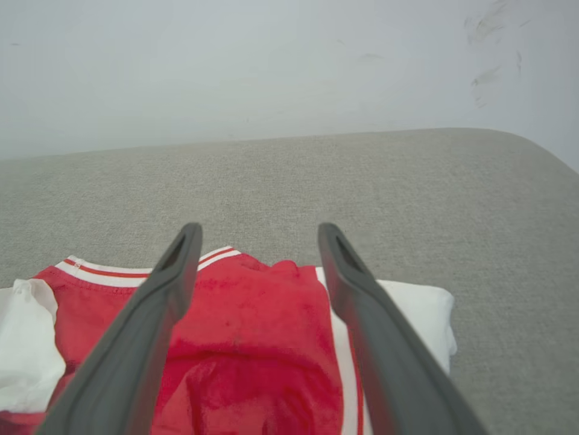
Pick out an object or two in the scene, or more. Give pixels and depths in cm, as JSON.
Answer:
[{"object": "garment", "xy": [246, 338], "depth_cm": 17.1}]

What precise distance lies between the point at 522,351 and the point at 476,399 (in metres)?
0.047

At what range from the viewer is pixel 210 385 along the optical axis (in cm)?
15.7

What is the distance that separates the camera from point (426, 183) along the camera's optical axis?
1.070ft

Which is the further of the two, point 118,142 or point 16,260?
point 118,142

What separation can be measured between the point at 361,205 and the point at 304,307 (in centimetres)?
14.6

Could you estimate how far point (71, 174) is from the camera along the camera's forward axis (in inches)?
14.79

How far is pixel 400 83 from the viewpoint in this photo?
548 millimetres

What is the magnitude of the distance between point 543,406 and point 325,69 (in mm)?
521

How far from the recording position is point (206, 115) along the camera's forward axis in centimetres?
57.2

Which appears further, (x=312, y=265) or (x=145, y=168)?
(x=145, y=168)

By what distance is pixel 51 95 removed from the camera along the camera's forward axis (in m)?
0.532

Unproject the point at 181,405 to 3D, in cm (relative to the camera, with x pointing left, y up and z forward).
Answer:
(5.4, -9.5, 14.2)

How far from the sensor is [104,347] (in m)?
0.059

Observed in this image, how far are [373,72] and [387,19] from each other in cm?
8.2

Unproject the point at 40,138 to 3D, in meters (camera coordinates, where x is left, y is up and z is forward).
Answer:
(0.560, 0.178, 0.589)

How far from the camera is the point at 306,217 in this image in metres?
0.285

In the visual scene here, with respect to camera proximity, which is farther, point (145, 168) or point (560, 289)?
point (145, 168)
